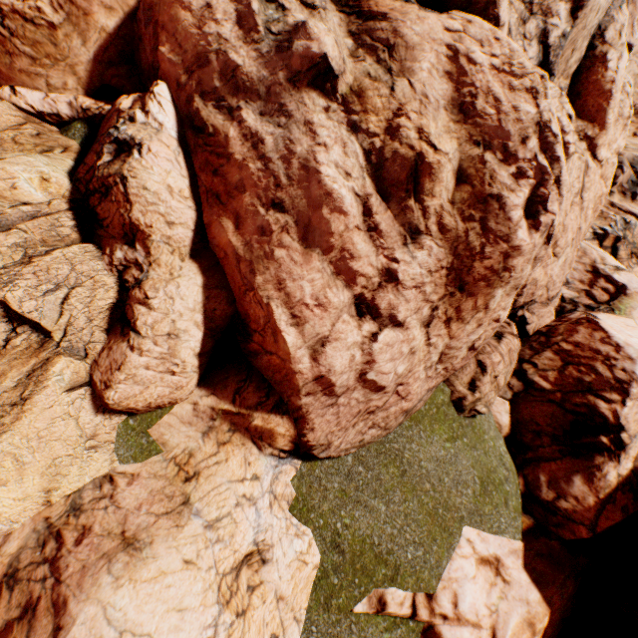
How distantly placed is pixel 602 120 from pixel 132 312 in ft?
40.5

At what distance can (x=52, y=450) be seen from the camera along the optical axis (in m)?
4.91

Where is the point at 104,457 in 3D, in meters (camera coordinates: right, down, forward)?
(-3.58, 2.30, 5.32)

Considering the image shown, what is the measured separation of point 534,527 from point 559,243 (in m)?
7.15

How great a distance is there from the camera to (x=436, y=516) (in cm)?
639

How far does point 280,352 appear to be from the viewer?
5.26 metres

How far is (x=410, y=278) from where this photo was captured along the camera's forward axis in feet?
17.1

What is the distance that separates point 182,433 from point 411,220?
5365 millimetres

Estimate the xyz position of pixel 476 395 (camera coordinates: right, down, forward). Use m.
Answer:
(3.54, 1.72, 7.19)

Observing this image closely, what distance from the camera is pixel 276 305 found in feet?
16.8

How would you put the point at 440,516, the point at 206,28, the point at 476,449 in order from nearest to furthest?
1. the point at 206,28
2. the point at 440,516
3. the point at 476,449

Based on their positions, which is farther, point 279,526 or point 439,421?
point 439,421

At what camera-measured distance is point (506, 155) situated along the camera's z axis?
16.6ft

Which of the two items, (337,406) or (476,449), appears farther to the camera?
(476,449)

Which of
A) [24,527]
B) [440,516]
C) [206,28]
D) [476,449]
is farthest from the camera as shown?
[476,449]

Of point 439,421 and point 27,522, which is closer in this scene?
point 27,522

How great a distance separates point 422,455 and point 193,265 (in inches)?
230

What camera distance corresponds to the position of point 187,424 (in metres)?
5.68

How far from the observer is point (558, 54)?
6684mm

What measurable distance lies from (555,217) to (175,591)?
7748 millimetres

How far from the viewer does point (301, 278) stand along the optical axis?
509 cm

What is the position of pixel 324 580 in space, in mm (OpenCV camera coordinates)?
(99, 4746, 5785)

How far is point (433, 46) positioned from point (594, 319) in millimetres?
8359
